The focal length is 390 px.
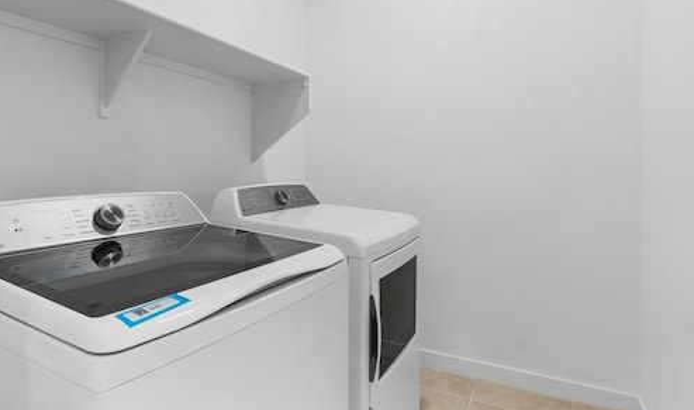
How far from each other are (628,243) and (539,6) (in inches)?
48.7

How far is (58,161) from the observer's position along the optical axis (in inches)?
49.2

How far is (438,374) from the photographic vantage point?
89.7 inches

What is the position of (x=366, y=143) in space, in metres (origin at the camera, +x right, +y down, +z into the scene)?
(0.12, -0.38, 2.45)

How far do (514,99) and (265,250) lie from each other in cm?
165

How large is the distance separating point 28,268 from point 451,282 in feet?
6.42

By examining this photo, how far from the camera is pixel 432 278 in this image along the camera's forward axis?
231cm

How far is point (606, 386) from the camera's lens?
6.43 ft

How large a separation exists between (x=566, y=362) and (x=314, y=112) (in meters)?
2.04

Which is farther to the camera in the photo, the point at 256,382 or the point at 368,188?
the point at 368,188

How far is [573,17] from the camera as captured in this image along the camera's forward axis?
1.97 meters

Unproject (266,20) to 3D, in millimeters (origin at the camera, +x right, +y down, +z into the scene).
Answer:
(-462, -1047, 2263)

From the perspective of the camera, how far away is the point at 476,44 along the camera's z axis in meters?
2.17

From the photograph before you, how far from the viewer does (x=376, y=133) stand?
242 cm

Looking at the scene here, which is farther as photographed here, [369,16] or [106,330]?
[369,16]

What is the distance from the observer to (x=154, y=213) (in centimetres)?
129

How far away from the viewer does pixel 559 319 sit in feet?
6.67

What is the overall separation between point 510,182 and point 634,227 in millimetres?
580

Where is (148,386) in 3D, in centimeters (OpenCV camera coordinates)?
(-29, 27, 56)

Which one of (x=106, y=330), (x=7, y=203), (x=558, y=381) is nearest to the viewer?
(x=106, y=330)

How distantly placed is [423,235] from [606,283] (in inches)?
36.2

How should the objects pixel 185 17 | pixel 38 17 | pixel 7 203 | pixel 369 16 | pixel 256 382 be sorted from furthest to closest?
pixel 369 16
pixel 185 17
pixel 38 17
pixel 7 203
pixel 256 382
